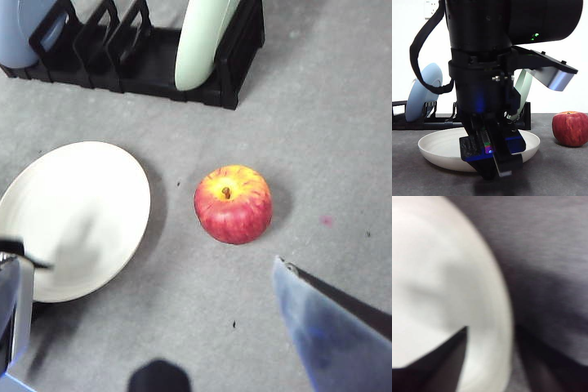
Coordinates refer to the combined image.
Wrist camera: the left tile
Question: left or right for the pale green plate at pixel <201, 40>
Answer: Right, that's it.

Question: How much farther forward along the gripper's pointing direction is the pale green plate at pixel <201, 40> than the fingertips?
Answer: Roughly 26.4 cm ahead of the tips.

